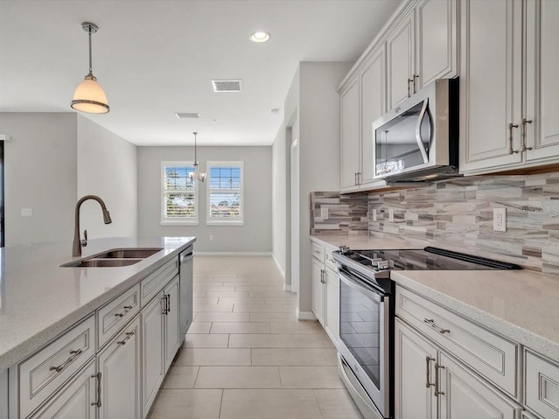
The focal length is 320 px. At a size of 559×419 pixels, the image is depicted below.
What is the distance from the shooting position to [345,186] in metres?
3.21

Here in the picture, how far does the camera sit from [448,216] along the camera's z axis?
2.11 m

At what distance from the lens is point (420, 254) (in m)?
2.09

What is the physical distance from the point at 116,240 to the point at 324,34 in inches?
108

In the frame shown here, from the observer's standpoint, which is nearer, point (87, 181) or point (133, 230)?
point (87, 181)

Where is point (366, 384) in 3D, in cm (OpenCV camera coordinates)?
(48, 95, 172)

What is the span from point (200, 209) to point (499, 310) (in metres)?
7.60

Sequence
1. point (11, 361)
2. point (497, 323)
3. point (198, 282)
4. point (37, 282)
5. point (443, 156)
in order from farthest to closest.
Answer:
point (198, 282)
point (443, 156)
point (37, 282)
point (497, 323)
point (11, 361)

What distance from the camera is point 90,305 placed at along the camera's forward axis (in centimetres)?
105

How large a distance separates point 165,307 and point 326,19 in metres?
2.59

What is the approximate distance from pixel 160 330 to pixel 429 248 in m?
1.87

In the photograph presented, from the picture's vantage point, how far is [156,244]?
2.63m

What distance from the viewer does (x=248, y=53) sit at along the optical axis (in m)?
3.25

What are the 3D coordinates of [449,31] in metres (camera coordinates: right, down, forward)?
(0.85, -0.90, 1.59)

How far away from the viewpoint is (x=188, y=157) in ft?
26.4

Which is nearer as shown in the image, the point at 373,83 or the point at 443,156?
the point at 443,156

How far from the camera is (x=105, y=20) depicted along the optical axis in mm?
2654

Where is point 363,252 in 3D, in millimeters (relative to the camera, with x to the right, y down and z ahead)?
(581, 296, 2188)

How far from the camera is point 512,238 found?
5.26ft

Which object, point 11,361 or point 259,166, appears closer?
point 11,361

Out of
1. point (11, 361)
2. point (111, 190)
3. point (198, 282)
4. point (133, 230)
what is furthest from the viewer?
point (133, 230)

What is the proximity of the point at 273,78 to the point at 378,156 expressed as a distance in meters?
2.13

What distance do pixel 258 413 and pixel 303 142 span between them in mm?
2506
